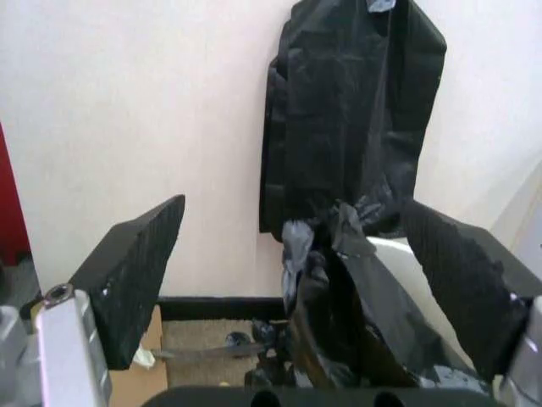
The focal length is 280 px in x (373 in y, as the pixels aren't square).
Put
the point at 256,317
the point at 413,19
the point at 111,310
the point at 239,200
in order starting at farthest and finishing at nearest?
the point at 256,317 → the point at 239,200 → the point at 413,19 → the point at 111,310

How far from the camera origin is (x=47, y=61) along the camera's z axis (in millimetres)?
436

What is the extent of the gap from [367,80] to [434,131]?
0.709ft

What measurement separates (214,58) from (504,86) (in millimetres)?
580

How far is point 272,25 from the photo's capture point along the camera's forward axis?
463 millimetres

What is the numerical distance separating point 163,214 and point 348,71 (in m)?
0.421

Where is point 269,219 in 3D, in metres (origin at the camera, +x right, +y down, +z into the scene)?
(0.000, 0.018, 0.526)

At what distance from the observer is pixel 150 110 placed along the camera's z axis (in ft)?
1.586

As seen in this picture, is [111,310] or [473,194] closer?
[111,310]

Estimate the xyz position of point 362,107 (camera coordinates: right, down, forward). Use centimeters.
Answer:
(16.1, -12.8, 47.2)

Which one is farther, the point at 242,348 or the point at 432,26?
the point at 242,348

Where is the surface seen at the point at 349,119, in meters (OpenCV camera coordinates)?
(0.137, -0.111, 0.471)

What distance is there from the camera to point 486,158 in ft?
2.002

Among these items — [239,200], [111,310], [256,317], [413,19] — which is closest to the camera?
[111,310]

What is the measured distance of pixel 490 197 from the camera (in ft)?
2.131

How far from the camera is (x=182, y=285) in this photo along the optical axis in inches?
24.33

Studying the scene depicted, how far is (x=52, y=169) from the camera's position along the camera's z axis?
0.494 meters

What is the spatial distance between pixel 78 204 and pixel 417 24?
25.91 inches

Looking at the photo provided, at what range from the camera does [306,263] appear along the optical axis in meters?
0.405

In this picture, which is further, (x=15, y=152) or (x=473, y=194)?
(x=473, y=194)

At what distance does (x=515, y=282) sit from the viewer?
0.078 m

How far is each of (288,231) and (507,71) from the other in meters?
0.516

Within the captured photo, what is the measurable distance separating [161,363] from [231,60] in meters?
0.427
